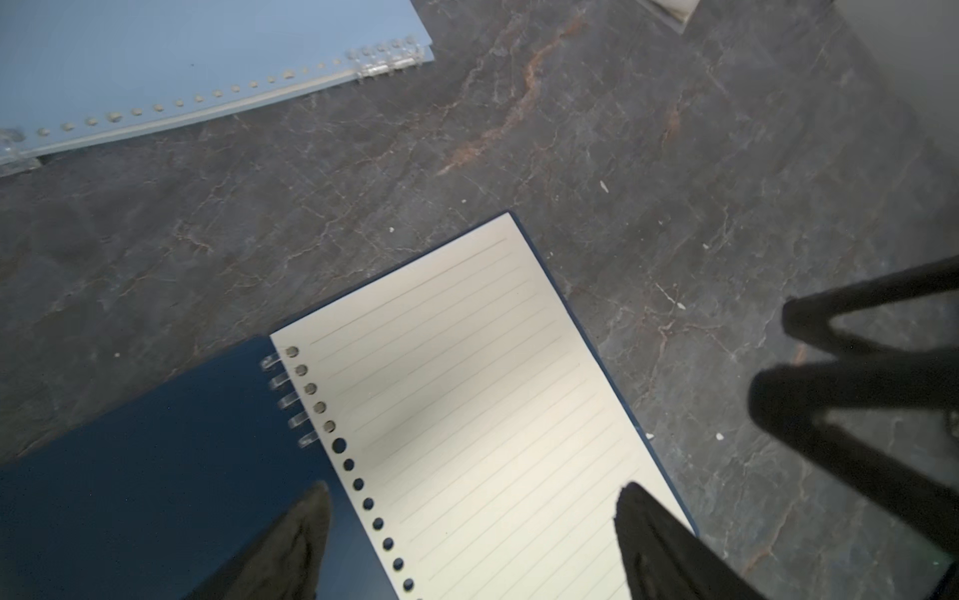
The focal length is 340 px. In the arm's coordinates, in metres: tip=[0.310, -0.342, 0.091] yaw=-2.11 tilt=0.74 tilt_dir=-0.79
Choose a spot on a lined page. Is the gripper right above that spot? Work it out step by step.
Lined page: pixel (464, 394)
Going straight down, the gripper lands at: (441, 448)
Offset right in the picture ≈ 0.012 m
Offset up in the picture ≈ 0.025 m
Picture right, in the arm's axes = (cos(yaw), sin(yaw)) = (cos(-2.11), sin(-2.11)) = (-0.513, -0.858)
Picture up, in the arm's axes = (-sin(yaw), cos(yaw)) = (0.858, -0.513)
Move = offset right × picture right + offset up × picture up = 0.012 × (-0.513, -0.858) + 0.025 × (0.858, -0.513) = (0.015, -0.023) m
New position = tip + move = (0.310, -0.342) + (0.015, -0.023) = (0.325, -0.365) m
Length of the move = √(0.015² + (-0.023)²) = 0.027 m
Lined up (within 0.02 m)? 0.027 ≥ 0.02, so no
